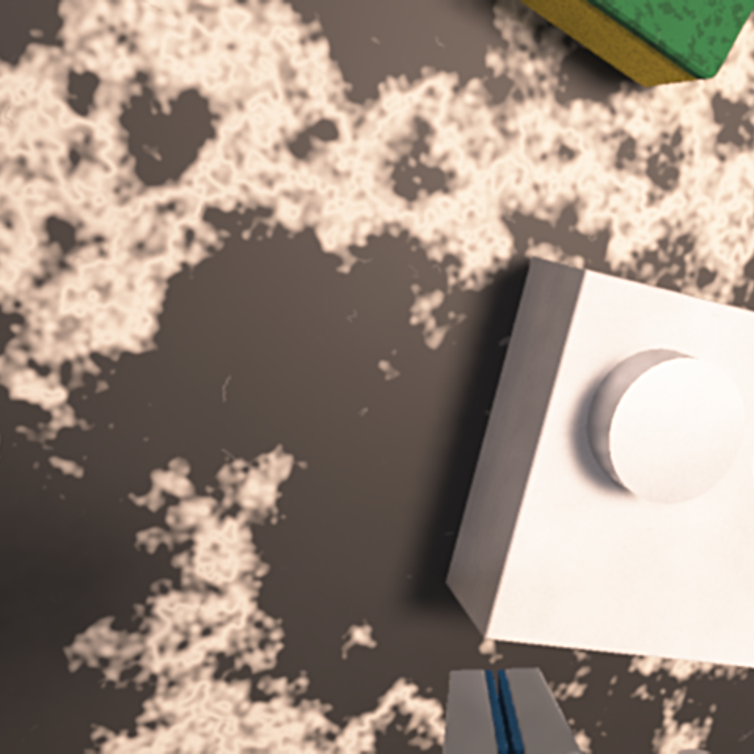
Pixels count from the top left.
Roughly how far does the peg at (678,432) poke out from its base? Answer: 0.5 inches
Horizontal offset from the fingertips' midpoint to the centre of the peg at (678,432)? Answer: 3.2 inches
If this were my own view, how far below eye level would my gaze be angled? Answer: 72 deg
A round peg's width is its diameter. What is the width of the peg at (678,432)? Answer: 1.6 inches
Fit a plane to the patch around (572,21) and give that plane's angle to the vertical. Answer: 0 deg
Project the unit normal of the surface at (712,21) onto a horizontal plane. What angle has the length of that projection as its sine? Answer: 0 deg
